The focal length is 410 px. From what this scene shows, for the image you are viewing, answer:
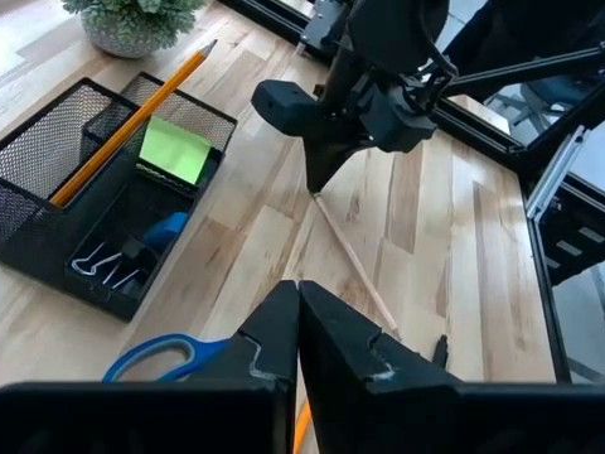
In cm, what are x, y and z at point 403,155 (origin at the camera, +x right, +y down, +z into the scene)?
(13.6, -9.7, 57.0)

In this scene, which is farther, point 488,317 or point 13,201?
point 488,317

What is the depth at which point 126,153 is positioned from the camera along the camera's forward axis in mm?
270

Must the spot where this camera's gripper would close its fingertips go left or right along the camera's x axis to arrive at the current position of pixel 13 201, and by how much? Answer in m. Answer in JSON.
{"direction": "left", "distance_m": 0.159}

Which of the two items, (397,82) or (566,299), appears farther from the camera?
(566,299)

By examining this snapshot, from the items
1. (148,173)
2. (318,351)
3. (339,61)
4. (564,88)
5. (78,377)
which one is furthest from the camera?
(564,88)

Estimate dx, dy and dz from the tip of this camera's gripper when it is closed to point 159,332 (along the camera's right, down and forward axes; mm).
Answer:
(-104, 56, 177)

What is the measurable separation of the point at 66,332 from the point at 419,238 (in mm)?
368

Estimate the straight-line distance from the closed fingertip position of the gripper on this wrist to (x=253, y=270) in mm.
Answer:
249

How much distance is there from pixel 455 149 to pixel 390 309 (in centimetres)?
34.6

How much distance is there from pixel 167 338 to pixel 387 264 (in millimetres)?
242

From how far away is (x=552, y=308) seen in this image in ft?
1.661

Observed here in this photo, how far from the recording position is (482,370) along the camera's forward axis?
404mm

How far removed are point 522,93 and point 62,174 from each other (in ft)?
8.607

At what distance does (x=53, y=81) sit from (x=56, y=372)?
11.16 inches

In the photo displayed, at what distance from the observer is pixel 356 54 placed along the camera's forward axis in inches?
13.03

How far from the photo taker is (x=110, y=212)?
292 mm

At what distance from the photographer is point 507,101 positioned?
97.60 inches

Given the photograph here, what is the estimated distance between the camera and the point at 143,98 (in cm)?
37.8

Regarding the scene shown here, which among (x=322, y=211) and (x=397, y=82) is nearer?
(x=397, y=82)

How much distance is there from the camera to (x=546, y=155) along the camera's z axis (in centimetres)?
63.8

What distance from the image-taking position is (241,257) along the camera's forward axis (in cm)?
35.7

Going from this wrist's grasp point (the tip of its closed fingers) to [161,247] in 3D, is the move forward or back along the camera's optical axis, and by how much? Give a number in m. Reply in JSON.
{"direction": "forward", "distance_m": 0.191}

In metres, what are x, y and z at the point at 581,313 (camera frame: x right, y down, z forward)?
(1.198, 0.373, 1.853)

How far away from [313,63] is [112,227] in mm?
433

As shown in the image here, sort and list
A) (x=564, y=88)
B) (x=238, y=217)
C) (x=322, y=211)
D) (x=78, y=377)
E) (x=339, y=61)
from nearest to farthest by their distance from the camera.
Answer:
(x=78, y=377), (x=339, y=61), (x=238, y=217), (x=322, y=211), (x=564, y=88)

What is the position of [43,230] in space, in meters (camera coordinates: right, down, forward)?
(-0.153, 0.002, 0.227)
